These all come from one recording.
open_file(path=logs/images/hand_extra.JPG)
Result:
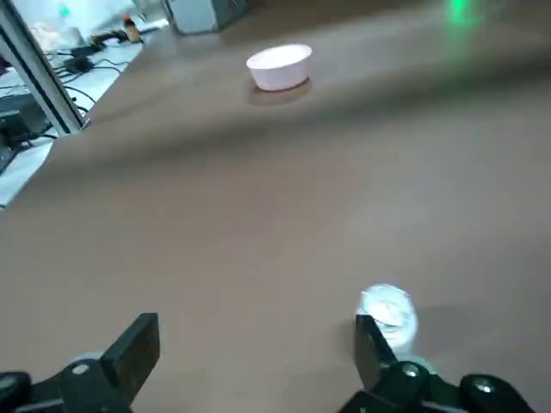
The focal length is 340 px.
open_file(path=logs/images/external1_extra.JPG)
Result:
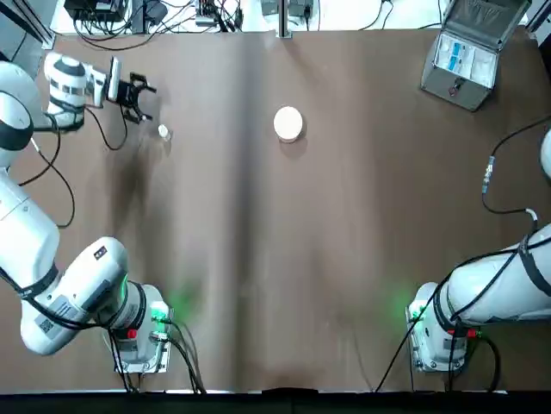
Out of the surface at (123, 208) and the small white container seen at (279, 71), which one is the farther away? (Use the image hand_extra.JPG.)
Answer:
small white container seen at (279, 71)
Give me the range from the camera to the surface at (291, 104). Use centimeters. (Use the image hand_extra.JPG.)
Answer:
54.8
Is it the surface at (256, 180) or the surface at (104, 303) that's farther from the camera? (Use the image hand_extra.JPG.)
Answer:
surface at (256, 180)
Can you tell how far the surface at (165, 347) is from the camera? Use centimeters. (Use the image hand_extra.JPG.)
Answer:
25.6
